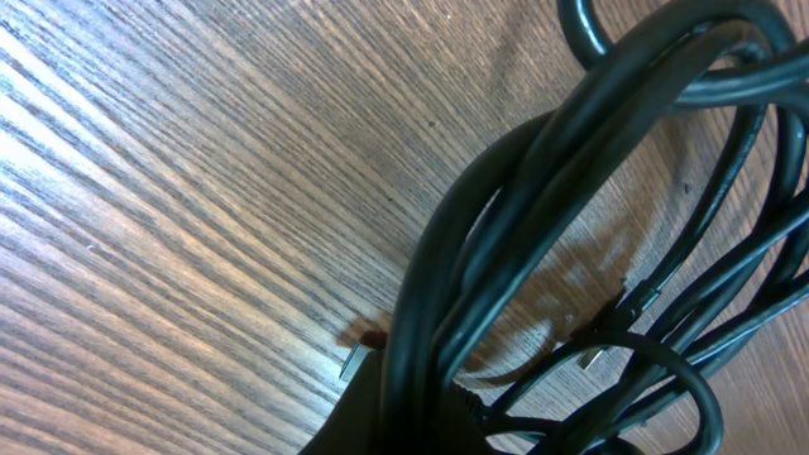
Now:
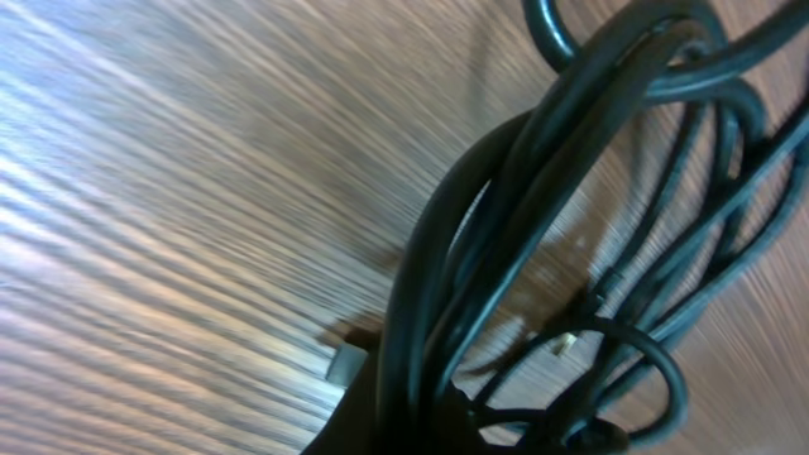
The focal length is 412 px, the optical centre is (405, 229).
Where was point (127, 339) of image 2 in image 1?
[188, 310]
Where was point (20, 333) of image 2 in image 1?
[95, 295]
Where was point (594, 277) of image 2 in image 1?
[628, 289]
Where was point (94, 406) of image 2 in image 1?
[149, 372]
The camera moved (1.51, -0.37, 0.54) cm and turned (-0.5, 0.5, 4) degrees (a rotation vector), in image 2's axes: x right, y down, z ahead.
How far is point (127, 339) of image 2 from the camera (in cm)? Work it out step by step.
Same point in image 1: (188, 310)
Lens distortion: small
With the camera's turn undone = (188, 310) rotated by (0.5, -0.5, -4) degrees = (190, 322)
Shift in x = 190 - 127 = 63 px
Pixels from centre = 190 - 405 = -215 px
Depth = (focal length * move right - pixels from centre * move ahead) / shift = (412 * 1.51 - (-215) * 0.54) / 63 = (622.12 - (-116.1)) / 63 = 738.22 / 63 = 11.7 cm
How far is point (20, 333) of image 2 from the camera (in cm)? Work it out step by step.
Same point in image 1: (95, 295)
Lens distortion: small
With the camera's turn undone = (95, 295) rotated by (0.5, -0.5, -4) degrees = (95, 313)
Shift in x = 95 - 20 = 75 px
Pixels from centre = 95 - 405 = -310 px
Depth = (focal length * move right - pixels from centre * move ahead) / shift = (412 * 1.51 - (-310) * 0.54) / 75 = (622.12 - (-167.4)) / 75 = 789.52 / 75 = 10.5 cm
